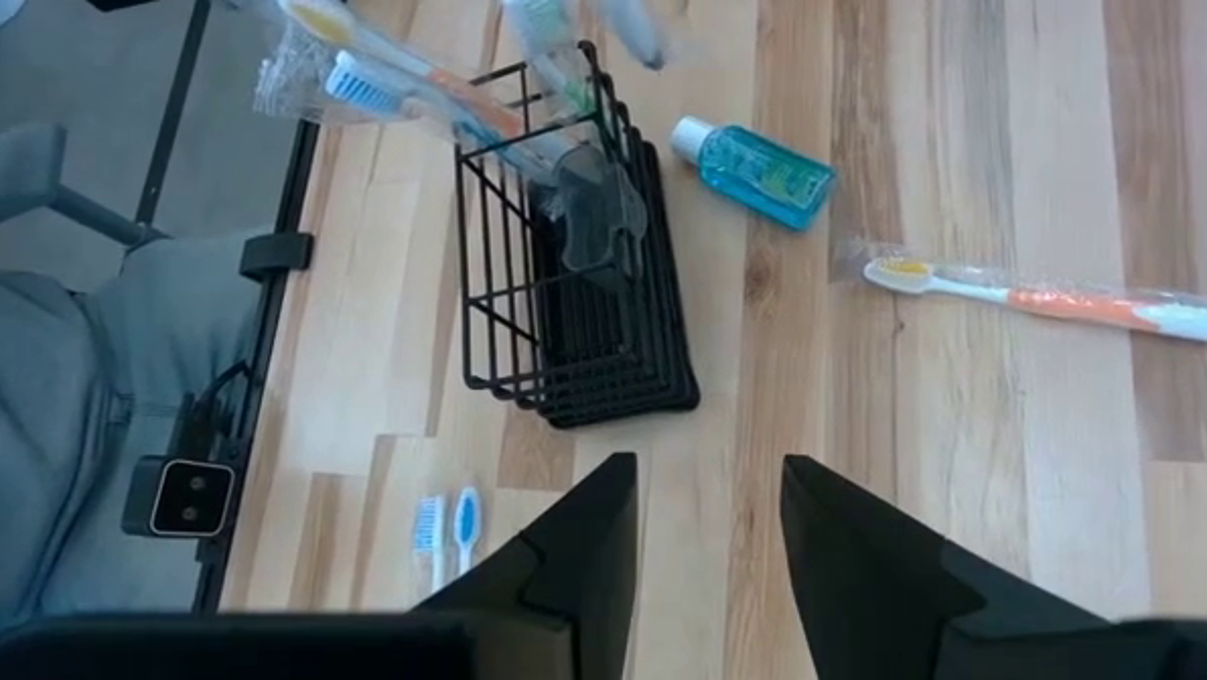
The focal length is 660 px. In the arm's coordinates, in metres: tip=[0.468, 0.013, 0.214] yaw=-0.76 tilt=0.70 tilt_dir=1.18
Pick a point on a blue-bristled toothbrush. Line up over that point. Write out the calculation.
Blue-bristled toothbrush: pixel (429, 528)
Going straight down, the gripper lands at: (808, 534)
Gap right in the image ≈ -0.202 m
Gap up in the image ≈ 0.005 m
Image right, in the arm's axes = (cos(yaw), sin(yaw)) = (cos(-0.76), sin(-0.76)) = (0.725, -0.689)
Image up, in the arm's axes = (-sin(yaw), cos(yaw)) = (0.689, 0.725)
Move = gap right × image right + gap up × image up = -0.202 × (0.725, -0.689) + 0.005 × (0.689, 0.725) = (-0.143, 0.143) m
Goal = tip + move = (0.468, 0.013) + (-0.143, 0.143) = (0.325, 0.156) m
Distance to move = √((-0.143)² + 0.143²) = 0.202 m
Already lined up (within 0.02 m)? 0.202 ≥ 0.02, so no
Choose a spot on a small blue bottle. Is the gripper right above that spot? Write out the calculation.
Small blue bottle: pixel (765, 175)
Going straight down, the gripper lands at: (808, 534)
Gap right in the image ≈ -0.007 m
Gap up in the image ≈ 0.180 m
Image right, in the arm's axes = (cos(yaw), sin(yaw)) = (cos(-0.76), sin(-0.76)) = (0.725, -0.689)
Image up, in the arm's axes = (-sin(yaw), cos(yaw)) = (0.689, 0.725)
Move = gap right × image right + gap up × image up = -0.007 × (0.725, -0.689) + 0.180 × (0.689, 0.725) = (0.119, 0.135) m
Goal = tip + move = (0.468, 0.013) + (0.119, 0.135) = (0.587, 0.148) m
Distance to move = √(0.119² + 0.135²) = 0.180 m
Lined up (within 0.02 m)? 0.180 ≥ 0.02, so no
